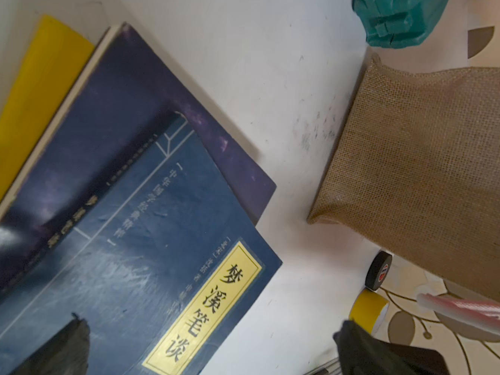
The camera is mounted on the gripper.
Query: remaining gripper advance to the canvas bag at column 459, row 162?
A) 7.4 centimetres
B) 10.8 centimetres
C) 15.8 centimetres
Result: C
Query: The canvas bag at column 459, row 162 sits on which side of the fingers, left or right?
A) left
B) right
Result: B
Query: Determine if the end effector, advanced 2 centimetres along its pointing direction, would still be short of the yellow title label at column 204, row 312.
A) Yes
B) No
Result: A
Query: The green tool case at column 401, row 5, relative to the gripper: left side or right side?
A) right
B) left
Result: A
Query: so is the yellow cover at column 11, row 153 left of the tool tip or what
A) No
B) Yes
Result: B
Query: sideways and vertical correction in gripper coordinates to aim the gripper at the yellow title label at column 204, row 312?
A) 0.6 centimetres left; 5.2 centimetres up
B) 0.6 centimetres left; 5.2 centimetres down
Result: B
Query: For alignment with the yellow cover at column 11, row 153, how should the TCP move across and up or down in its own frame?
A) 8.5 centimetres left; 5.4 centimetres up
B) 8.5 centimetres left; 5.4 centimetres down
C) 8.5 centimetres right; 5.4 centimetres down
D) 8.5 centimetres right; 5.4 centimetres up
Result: A
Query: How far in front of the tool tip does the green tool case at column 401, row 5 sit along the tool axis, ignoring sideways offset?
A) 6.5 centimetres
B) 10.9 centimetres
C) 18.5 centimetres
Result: C
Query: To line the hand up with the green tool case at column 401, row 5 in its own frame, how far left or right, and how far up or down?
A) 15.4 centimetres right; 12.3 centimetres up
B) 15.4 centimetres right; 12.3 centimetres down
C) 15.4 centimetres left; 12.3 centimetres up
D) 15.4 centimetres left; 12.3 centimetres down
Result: A
